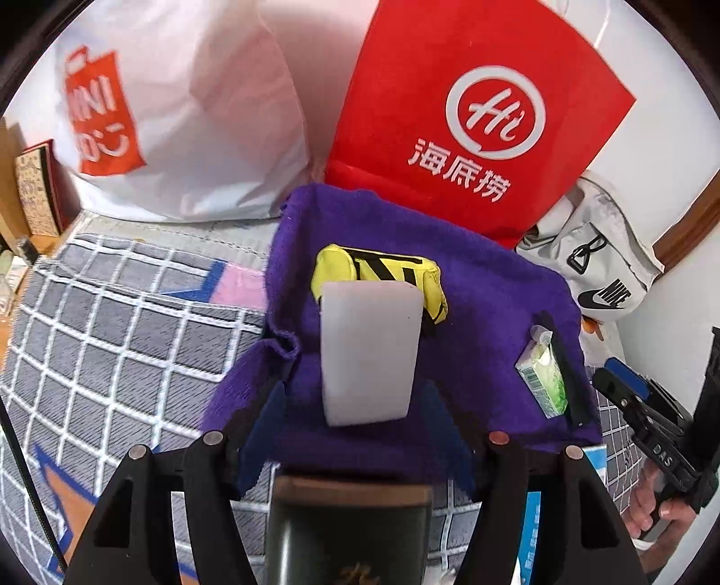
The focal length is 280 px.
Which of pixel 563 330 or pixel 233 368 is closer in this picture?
pixel 233 368

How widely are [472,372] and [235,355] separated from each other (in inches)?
7.42

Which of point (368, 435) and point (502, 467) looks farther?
point (368, 435)

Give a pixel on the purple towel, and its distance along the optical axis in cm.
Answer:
[491,306], 26.1 cm

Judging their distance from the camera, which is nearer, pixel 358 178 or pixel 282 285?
pixel 282 285

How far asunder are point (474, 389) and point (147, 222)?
0.322 metres

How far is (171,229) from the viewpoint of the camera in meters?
0.194

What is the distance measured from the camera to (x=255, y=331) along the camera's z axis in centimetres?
18.3

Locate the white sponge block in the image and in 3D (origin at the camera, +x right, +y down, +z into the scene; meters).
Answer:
(369, 351), at (0.007, 0.020, 0.139)

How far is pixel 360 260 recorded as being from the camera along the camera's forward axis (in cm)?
21.5

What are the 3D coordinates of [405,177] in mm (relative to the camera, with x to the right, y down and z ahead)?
(45, -121, 223)

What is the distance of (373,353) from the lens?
0.140m

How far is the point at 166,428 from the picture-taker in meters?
0.135

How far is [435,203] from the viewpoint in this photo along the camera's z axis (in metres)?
0.241

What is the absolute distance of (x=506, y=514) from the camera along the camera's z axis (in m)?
0.045

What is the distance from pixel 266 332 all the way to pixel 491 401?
0.190m

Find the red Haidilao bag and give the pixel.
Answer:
[477,117]

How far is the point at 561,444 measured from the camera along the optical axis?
0.191m

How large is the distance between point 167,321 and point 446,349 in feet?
0.716

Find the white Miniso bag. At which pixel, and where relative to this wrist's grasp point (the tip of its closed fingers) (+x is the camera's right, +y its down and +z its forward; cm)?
[180,113], offset (-9.3, -14.1, -3.5)

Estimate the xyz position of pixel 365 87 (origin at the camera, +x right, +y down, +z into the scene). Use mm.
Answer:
(7, -168, 156)

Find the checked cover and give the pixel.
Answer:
(113, 338)
